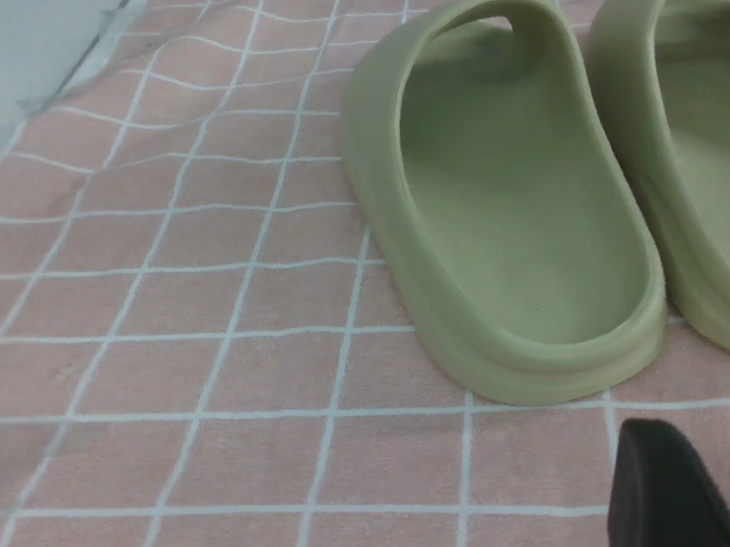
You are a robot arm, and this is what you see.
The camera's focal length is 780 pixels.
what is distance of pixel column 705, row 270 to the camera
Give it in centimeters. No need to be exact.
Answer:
The camera is 26cm from pixel column 705, row 270.
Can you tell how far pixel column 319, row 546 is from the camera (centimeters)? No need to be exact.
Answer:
Maybe 24cm.
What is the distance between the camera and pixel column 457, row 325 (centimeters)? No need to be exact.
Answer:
I'd estimate 26cm.
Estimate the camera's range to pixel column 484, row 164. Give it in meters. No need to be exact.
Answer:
The camera is 0.34m from pixel column 484, row 164.
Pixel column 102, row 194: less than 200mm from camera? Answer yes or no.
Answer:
no
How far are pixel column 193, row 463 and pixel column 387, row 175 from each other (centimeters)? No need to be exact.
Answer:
Around 13cm, point to point.
